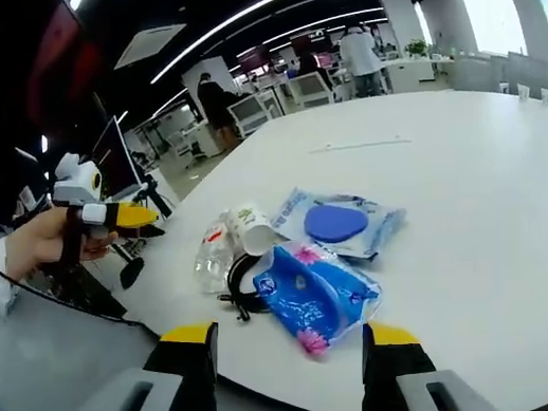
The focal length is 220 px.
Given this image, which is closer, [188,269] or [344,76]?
[188,269]

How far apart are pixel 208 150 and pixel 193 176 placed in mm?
734

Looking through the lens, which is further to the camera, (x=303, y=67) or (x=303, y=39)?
(x=303, y=39)

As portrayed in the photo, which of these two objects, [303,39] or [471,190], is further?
[303,39]

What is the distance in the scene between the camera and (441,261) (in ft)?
0.695

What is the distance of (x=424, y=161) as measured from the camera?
381 millimetres

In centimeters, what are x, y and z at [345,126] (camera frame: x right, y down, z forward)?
(23.9, -27.7, 70.3)

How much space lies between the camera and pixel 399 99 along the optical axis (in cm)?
77.4

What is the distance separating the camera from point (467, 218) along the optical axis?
23.5 centimetres

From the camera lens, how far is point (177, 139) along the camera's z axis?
4510 millimetres

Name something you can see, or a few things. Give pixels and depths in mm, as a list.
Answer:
- pouch (335, 224): 333 mm
- blue packet (314, 293): 232 mm

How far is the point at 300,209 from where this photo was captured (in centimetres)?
40.3

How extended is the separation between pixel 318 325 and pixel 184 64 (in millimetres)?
6232

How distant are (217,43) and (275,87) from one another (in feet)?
8.716

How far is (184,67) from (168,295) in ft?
19.762

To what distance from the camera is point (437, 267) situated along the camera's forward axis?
20.9 centimetres

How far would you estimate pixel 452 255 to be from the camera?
0.687ft

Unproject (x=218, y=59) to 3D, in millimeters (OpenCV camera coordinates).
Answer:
(-1479, -3822, 4769)
